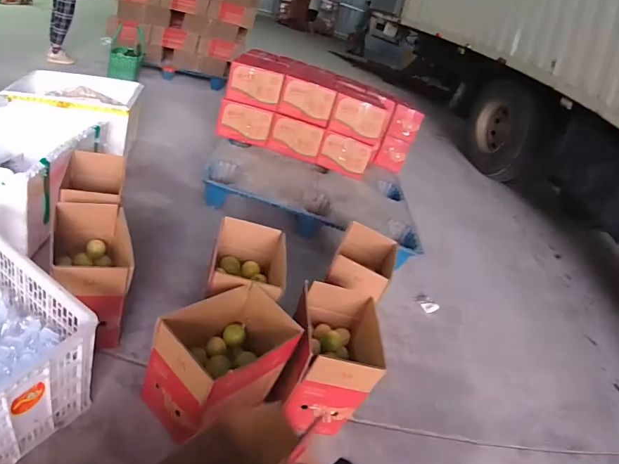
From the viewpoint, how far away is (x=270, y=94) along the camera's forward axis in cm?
194.5

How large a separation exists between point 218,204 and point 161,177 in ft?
1.131

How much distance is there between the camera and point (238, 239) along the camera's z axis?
1186mm

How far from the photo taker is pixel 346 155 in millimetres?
2055

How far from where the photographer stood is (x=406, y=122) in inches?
93.24

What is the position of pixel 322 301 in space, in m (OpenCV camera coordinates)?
(0.038, 0.186, 1.174)

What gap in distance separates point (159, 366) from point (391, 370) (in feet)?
2.372

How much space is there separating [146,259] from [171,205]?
1.280ft

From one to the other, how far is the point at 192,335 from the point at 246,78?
1.393 metres

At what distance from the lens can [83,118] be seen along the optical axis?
58.03 inches

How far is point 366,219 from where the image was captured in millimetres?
1857

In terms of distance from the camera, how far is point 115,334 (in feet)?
3.141

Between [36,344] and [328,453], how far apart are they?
771 millimetres

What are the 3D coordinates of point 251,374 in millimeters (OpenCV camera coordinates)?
(-99, 264, 770)

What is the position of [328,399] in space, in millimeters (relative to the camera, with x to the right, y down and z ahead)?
(60, 376, 943)

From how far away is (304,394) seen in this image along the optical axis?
93.5 cm

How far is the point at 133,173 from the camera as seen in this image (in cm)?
179.4
